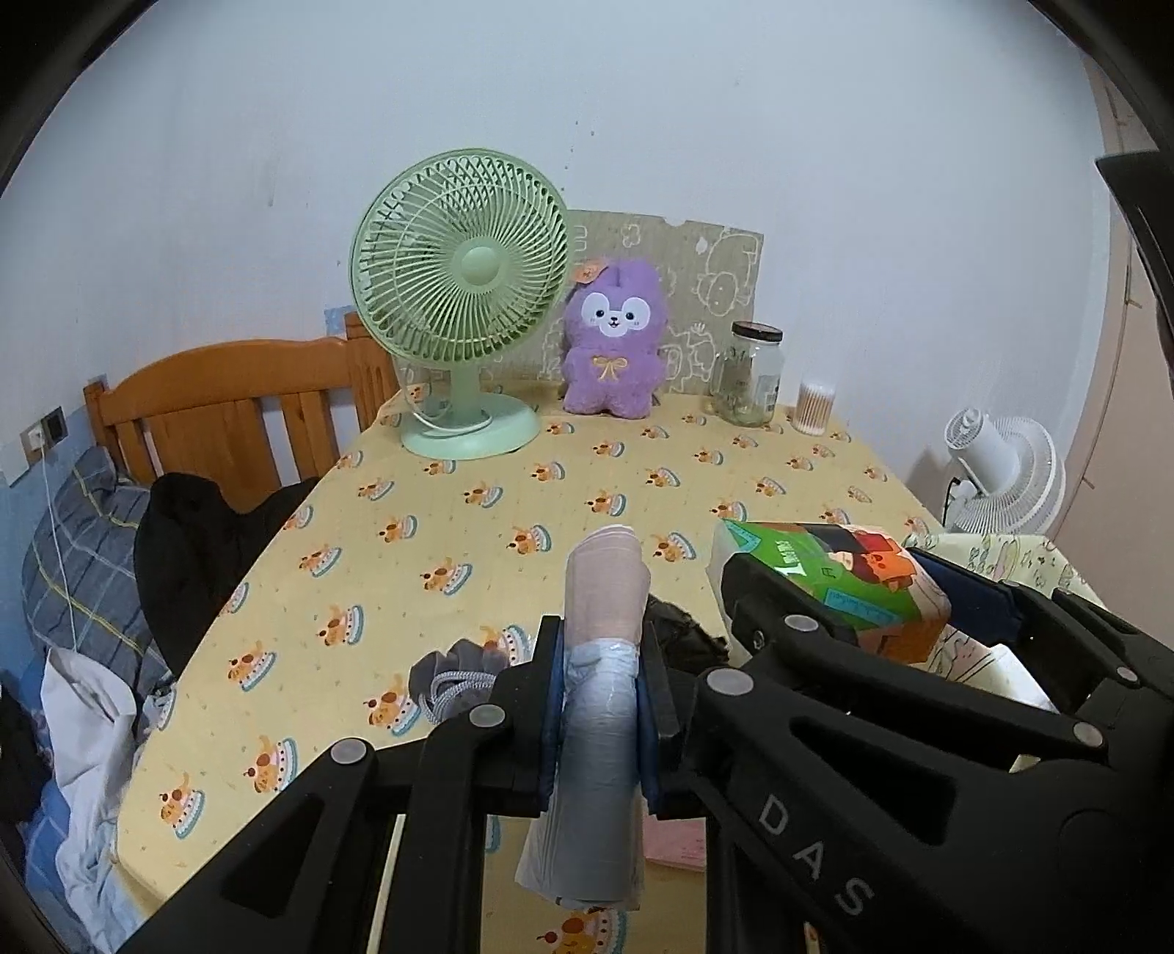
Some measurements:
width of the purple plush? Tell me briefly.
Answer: The purple plush: about 12.7cm.
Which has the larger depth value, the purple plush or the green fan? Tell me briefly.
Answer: The purple plush is more distant.
